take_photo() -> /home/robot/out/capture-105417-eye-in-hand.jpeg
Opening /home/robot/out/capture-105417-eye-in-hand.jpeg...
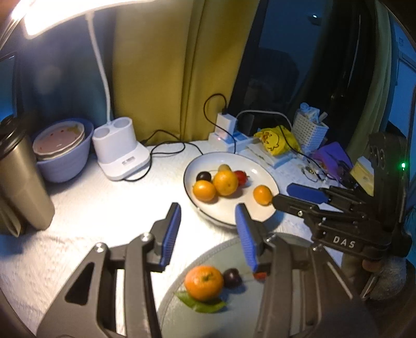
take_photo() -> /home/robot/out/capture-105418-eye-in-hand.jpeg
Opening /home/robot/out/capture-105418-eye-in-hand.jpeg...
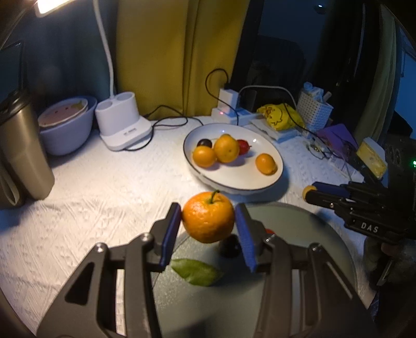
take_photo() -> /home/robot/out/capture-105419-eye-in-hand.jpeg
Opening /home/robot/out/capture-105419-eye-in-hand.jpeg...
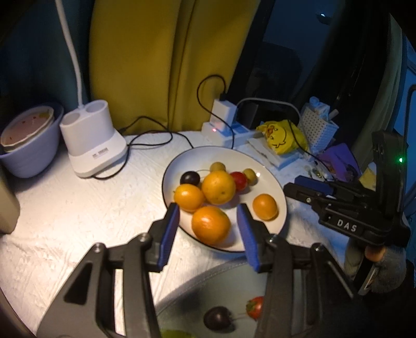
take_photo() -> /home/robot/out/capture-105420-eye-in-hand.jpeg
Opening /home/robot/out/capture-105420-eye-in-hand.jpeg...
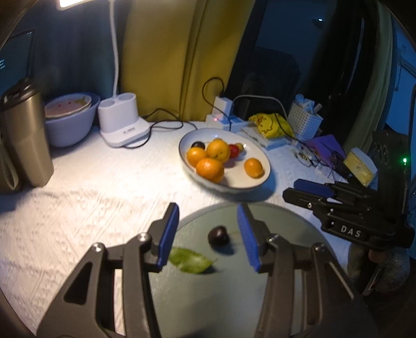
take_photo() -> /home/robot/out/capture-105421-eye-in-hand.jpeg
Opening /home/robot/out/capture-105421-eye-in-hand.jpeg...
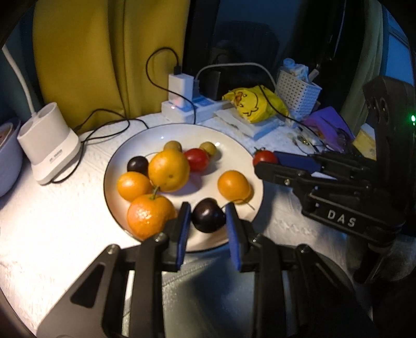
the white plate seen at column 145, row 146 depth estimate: 0.201 m
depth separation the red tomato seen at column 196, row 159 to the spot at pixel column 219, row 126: 0.107 m
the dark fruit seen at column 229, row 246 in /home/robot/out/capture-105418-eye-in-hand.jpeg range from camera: 0.153 m
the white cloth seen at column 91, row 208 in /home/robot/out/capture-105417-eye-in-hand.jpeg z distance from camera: 0.205 m
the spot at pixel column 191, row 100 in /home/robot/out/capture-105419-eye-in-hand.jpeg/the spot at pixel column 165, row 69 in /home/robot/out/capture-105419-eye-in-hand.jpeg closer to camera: the spot at pixel column 165, row 69 in /home/robot/out/capture-105419-eye-in-hand.jpeg
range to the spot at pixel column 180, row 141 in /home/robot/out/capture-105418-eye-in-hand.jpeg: 0.314 m
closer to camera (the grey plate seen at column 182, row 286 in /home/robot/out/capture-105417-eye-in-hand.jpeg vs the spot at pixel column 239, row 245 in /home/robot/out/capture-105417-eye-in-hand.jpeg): the grey plate seen at column 182, row 286 in /home/robot/out/capture-105417-eye-in-hand.jpeg
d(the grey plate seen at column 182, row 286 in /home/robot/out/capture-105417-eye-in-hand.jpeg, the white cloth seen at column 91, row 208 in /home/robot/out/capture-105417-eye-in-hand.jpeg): 0.185 m
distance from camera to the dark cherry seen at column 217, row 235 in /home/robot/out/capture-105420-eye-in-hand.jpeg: 0.171 m
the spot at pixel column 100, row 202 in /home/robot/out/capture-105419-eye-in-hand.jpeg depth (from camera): 0.172 m
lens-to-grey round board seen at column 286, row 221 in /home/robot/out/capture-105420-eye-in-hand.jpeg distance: 0.232 m
